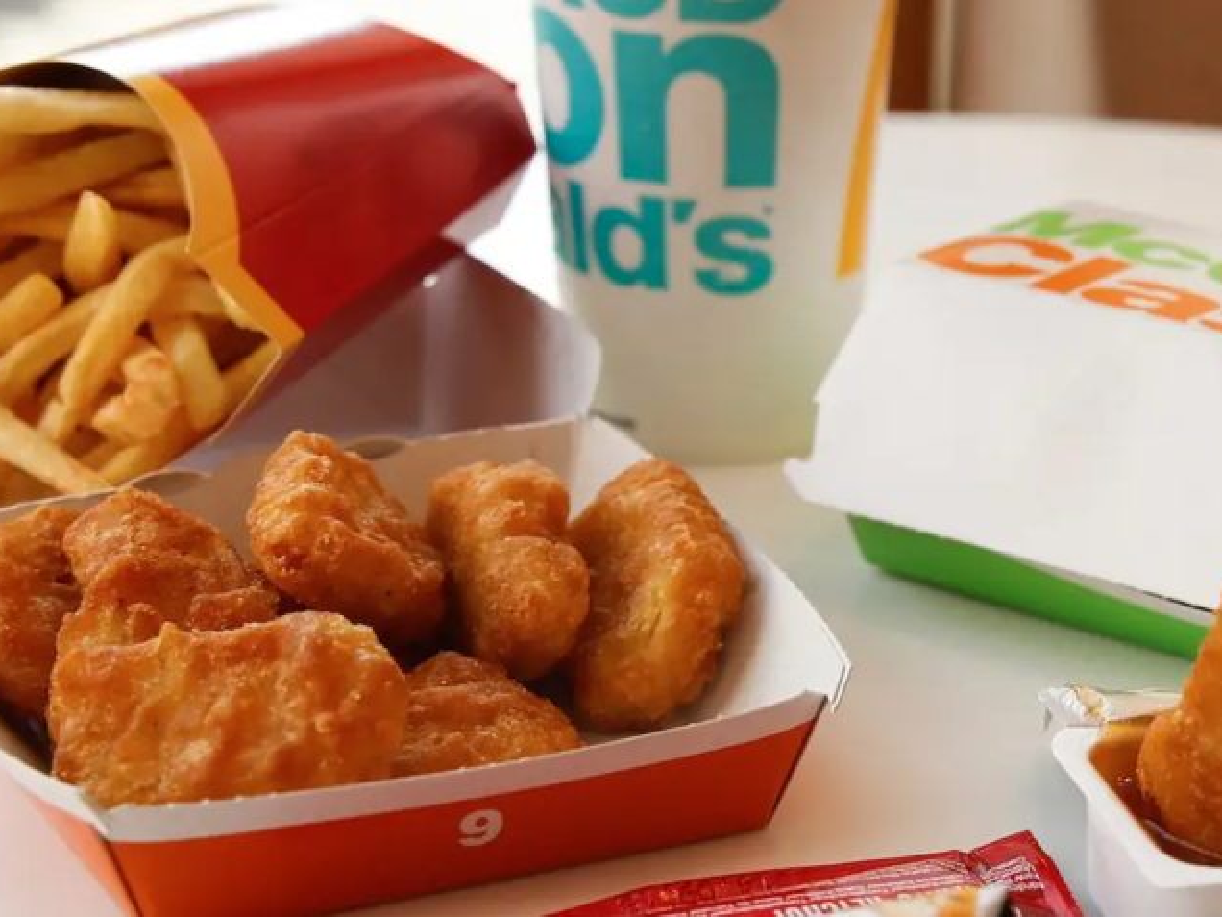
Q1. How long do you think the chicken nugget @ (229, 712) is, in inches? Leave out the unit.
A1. 1.9

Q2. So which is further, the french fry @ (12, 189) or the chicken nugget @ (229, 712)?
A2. french fry

